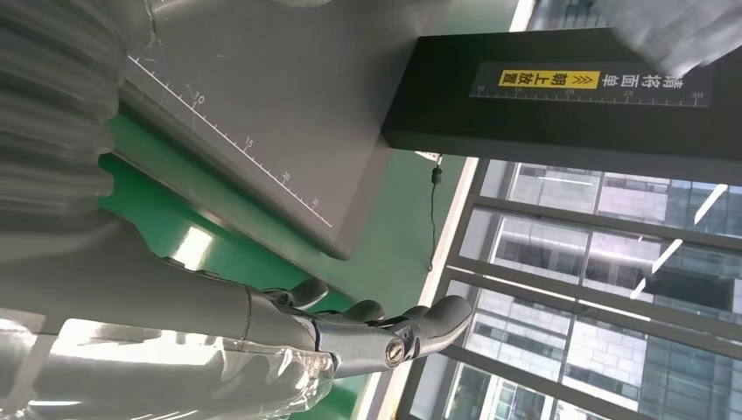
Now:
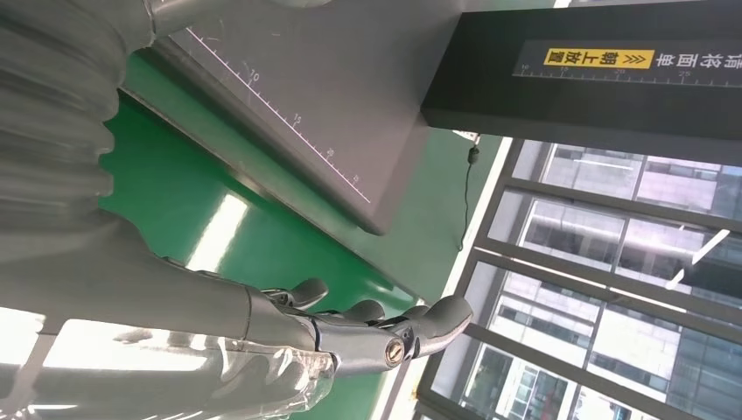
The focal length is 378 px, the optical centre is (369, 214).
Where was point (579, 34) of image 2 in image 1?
[532, 56]
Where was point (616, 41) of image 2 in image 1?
[566, 63]
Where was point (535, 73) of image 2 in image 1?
[491, 93]
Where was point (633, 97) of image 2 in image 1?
[585, 116]
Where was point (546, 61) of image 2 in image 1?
[500, 82]
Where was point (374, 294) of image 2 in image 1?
hidden
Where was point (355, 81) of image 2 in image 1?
[311, 104]
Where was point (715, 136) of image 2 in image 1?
[661, 152]
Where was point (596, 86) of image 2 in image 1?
[549, 105]
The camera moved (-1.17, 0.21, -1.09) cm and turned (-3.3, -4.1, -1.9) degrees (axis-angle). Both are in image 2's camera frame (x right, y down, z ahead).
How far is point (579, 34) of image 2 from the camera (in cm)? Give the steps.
In image 1: (532, 56)
Lens distortion: small
Corrected for the turn = (532, 56) rotated by (3.3, 4.1, 1.9) degrees = (576, 30)
Parallax in y = 30 − 34 = -4 px, too small to triangulate
Estimated depth ≈ 41.6 cm
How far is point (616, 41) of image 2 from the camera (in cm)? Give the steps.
In image 1: (566, 63)
Lens distortion: small
Corrected for the turn = (566, 63) rotated by (3.3, 4.1, 1.9) degrees = (613, 38)
Parallax in x = 613 − 616 = -3 px, too small to triangulate
Estimated depth ≈ 39.4 cm
